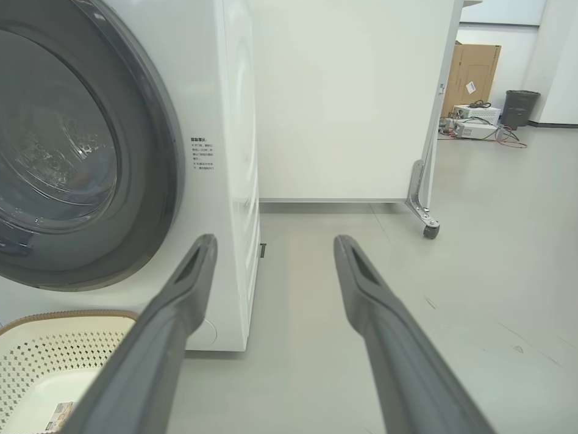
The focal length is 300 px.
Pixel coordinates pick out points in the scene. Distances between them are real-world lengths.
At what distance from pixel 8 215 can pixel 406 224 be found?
1112 millimetres

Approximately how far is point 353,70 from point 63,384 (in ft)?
3.53

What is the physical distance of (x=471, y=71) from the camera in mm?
2353

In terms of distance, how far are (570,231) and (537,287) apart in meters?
0.44

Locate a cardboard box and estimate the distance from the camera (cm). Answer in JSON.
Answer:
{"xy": [474, 73], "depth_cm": 236.4}

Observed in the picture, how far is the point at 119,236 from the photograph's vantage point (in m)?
0.42

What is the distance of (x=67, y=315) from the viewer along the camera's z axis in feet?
1.71

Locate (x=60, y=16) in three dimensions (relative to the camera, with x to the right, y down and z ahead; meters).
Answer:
(-0.252, -0.223, 0.299)

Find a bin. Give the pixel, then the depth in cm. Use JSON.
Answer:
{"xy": [520, 107], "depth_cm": 231.2}

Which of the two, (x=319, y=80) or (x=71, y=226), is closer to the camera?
(x=71, y=226)

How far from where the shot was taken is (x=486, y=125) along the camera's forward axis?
7.472 feet

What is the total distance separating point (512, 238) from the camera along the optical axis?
105.4 cm

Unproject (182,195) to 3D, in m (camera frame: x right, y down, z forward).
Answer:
(-0.152, -0.030, 0.418)

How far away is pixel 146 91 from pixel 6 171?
0.34 m

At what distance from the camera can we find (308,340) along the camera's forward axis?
2.162ft

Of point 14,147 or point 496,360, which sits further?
point 496,360

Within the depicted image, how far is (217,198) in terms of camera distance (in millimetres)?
427

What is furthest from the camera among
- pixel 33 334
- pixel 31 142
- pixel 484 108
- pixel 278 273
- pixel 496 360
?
pixel 484 108

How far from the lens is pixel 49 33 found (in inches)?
12.39
